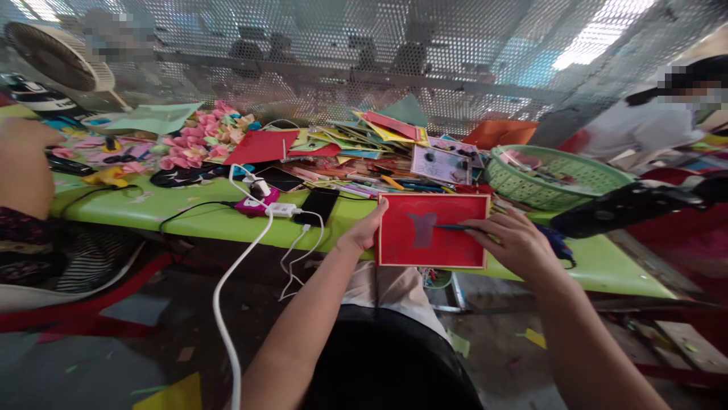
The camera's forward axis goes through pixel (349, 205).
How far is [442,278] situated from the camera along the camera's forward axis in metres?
1.098

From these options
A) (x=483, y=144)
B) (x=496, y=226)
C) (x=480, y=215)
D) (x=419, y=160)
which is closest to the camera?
(x=496, y=226)

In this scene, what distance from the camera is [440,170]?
525mm

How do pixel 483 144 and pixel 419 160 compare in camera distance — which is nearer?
pixel 419 160

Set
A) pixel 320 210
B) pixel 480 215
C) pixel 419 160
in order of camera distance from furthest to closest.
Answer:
1. pixel 419 160
2. pixel 320 210
3. pixel 480 215

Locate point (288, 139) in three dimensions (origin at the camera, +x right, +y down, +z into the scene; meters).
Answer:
(-0.204, -0.292, 0.603)

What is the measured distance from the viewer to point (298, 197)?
454mm

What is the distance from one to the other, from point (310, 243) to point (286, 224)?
0.079 metres

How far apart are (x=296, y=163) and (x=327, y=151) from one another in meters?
0.133

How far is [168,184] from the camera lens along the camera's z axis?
1.500 ft

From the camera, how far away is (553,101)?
1.719 ft

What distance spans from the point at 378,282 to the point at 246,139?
77.4 cm

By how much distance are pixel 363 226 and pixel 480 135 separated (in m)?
0.665

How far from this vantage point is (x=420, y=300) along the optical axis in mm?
504

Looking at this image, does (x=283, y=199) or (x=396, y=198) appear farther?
(x=283, y=199)

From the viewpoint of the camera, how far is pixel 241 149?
56.6cm

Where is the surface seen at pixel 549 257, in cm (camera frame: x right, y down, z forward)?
(27.1, 9.4, 24.4)

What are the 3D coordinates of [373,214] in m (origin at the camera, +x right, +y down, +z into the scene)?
(0.044, 0.023, 0.323)

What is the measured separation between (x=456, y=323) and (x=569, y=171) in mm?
1055

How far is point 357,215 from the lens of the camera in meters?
0.428

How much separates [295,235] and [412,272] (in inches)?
16.76

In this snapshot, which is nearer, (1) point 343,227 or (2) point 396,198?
(2) point 396,198

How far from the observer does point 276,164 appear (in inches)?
21.91
